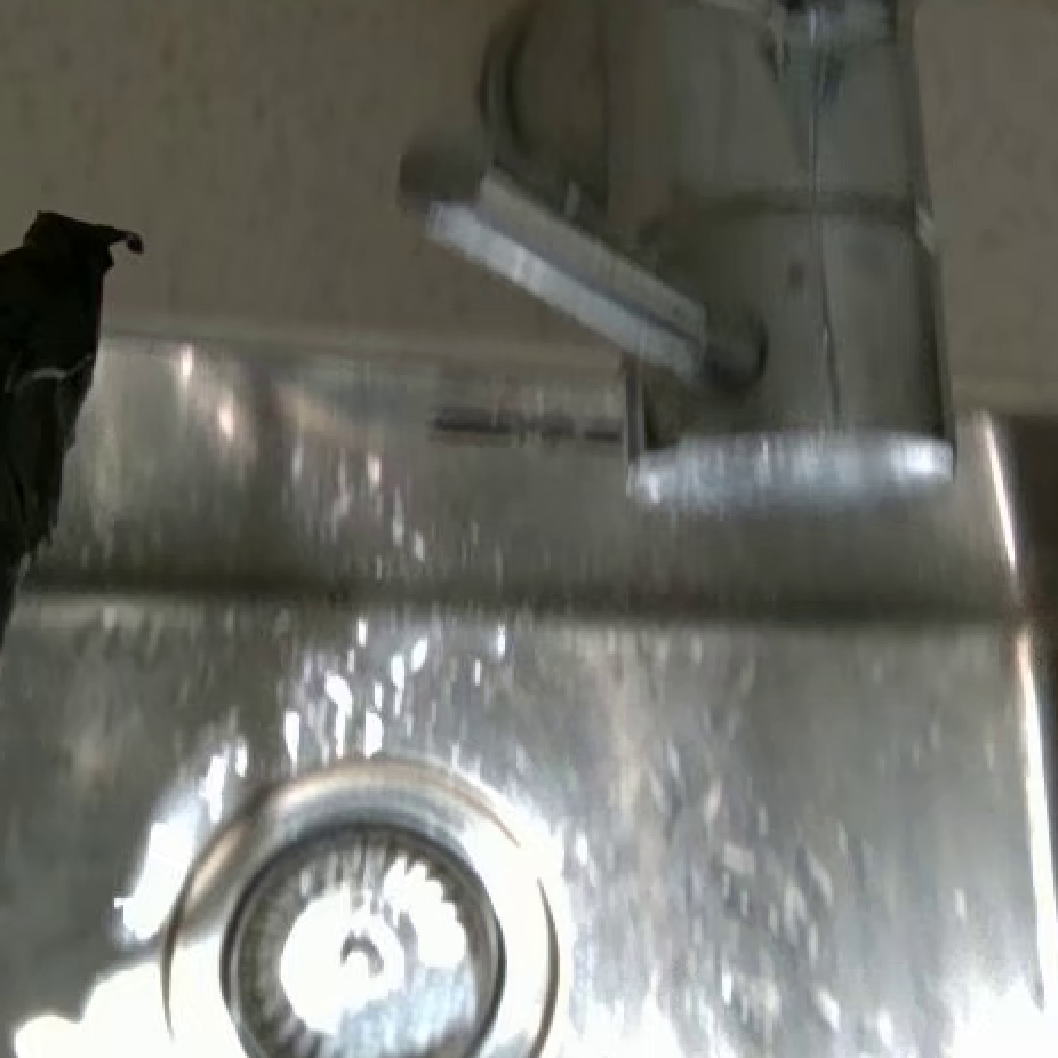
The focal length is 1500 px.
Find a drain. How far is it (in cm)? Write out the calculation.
Position in the image: (362, 967)
Edge pixels: (167, 962), (554, 962)
Apparent span = 554 - 167 = 387 px
Real span ≈ 11.4 cm
Depth = focal length * real span / apparent span = 1500 * 11.4 / 387 = 44.2 cm
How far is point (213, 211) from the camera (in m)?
0.250
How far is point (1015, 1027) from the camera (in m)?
0.483
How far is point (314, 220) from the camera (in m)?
0.255
